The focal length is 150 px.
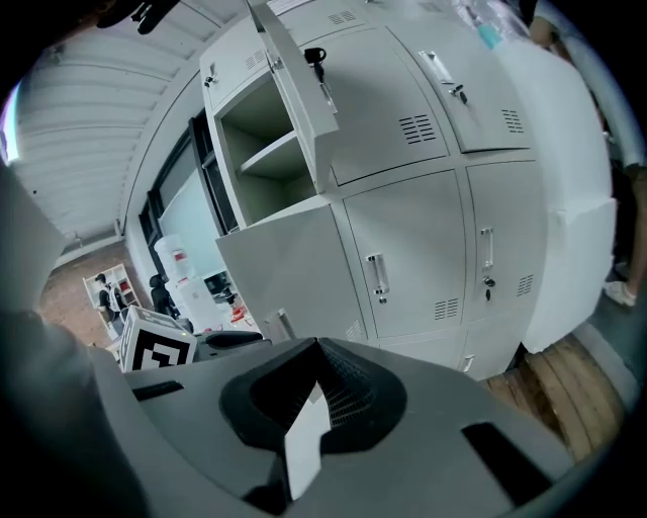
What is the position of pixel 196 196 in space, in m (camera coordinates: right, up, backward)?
(-1.396, 0.744, -1.369)

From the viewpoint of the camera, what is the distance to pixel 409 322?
0.39 meters

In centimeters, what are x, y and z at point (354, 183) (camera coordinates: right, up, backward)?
(7.5, 17.5, -31.2)

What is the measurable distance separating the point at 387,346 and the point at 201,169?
6.507 ft

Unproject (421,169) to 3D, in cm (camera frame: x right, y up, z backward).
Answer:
(21.2, 19.7, -25.9)

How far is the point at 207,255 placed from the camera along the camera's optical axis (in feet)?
5.28

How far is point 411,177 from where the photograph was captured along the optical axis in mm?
271

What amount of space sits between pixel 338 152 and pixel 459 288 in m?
0.45

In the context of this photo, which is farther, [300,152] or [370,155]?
[300,152]

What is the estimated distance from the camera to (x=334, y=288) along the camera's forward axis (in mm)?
345

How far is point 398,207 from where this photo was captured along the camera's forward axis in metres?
0.30

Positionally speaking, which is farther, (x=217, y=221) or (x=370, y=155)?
(x=217, y=221)

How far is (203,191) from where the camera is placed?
1309 mm

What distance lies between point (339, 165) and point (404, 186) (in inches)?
5.94

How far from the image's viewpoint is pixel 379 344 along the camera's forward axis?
0.44 m

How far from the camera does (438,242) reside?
299 mm

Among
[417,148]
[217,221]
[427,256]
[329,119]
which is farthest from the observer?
[217,221]

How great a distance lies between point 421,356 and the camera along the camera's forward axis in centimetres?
41.4

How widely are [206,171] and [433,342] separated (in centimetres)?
205.5

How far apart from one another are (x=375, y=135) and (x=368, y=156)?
2.00 inches

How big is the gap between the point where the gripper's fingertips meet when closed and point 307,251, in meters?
0.20

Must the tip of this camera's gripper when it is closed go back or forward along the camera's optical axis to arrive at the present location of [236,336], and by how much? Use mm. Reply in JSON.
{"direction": "forward", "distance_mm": 118}

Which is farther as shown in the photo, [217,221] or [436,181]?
[217,221]

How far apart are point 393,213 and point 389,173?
3.47 inches

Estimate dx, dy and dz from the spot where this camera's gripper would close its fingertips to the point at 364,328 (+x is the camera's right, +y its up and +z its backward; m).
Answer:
(0.141, -0.147, -0.328)

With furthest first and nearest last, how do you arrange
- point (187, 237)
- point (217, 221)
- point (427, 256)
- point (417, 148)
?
1. point (187, 237)
2. point (217, 221)
3. point (427, 256)
4. point (417, 148)

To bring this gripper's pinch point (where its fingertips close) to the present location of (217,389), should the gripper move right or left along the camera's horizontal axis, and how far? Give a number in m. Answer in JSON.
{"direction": "left", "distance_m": 0.033}
